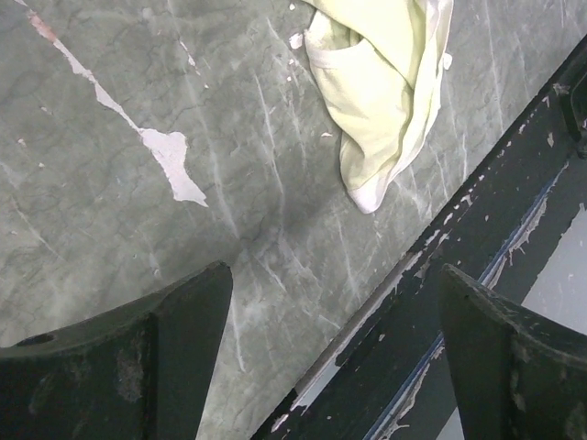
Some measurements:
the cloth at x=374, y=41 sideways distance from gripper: Right: 0.018 m.
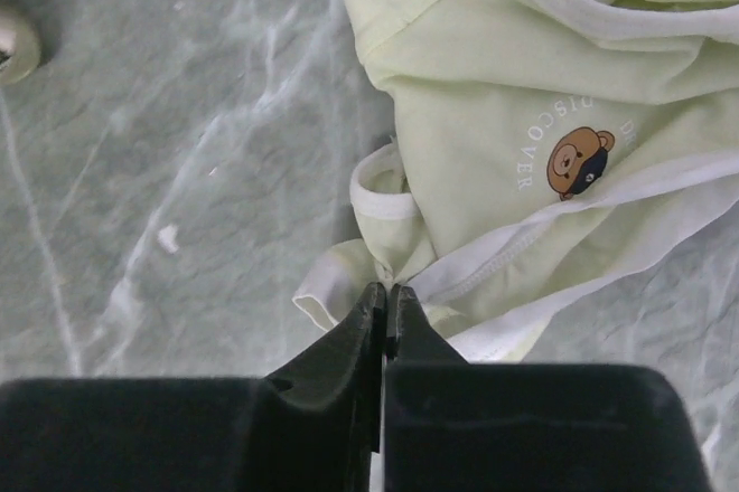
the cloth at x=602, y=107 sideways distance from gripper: Right: 0.058 m.
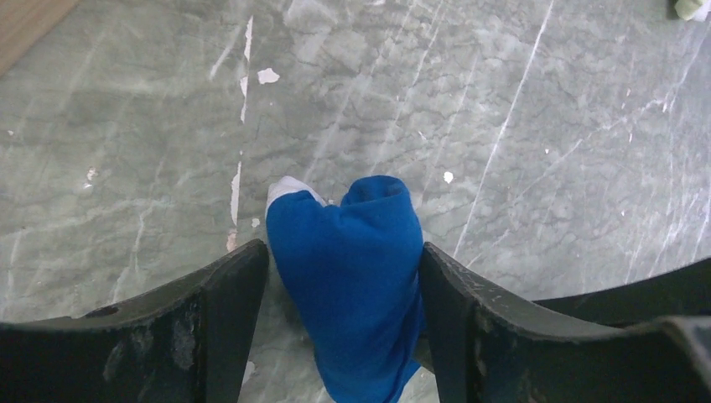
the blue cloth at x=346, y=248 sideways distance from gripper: Right: 0.003 m.
